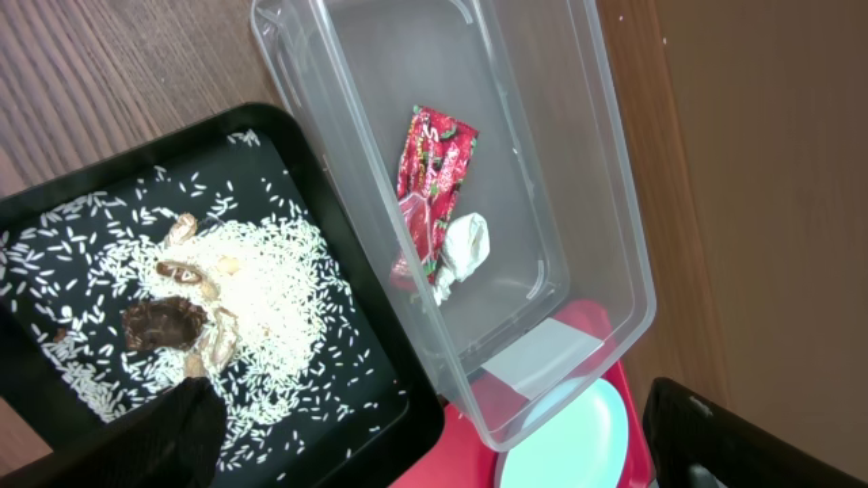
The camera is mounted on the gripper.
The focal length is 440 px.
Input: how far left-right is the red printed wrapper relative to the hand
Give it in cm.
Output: 0.5 cm to the right
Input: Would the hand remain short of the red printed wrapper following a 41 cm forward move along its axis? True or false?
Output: false
